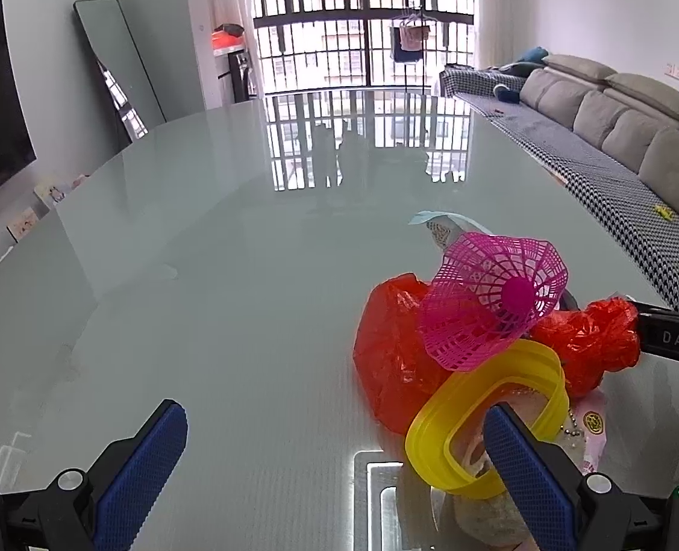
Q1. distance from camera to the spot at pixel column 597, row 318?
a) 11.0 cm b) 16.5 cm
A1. b) 16.5 cm

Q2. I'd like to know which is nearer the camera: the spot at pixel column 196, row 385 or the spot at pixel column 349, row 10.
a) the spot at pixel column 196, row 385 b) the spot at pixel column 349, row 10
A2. a) the spot at pixel column 196, row 385

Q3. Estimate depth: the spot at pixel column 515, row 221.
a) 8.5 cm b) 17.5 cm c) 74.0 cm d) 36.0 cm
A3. d) 36.0 cm

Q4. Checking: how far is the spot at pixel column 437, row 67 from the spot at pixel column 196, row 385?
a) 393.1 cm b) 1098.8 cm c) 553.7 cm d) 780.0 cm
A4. a) 393.1 cm

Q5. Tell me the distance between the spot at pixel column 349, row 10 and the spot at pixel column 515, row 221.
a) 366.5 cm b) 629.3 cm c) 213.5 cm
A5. a) 366.5 cm

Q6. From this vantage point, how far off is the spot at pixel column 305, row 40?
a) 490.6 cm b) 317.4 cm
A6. b) 317.4 cm

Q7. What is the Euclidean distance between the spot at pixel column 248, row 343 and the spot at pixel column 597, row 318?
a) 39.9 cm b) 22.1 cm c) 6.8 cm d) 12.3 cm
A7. b) 22.1 cm

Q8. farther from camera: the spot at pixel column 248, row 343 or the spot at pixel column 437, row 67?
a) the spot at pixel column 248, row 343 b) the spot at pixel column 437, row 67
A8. b) the spot at pixel column 437, row 67

